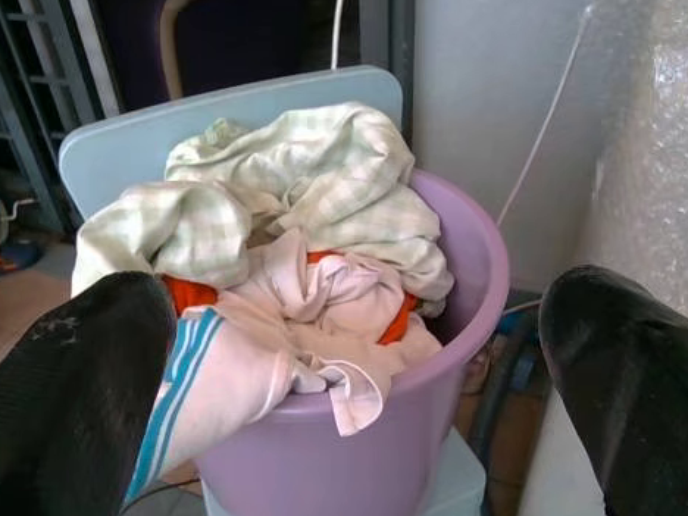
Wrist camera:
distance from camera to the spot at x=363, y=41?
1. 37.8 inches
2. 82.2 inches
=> 1
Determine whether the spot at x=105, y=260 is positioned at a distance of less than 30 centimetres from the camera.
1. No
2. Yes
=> 1
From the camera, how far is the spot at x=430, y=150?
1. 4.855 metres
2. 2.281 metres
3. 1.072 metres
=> 3
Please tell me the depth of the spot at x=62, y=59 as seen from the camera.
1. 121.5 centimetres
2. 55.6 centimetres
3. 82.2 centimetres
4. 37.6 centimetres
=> 1
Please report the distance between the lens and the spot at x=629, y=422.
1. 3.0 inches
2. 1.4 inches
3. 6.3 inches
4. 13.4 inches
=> 1
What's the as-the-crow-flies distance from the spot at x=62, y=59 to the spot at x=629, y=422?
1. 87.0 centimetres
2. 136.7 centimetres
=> 2
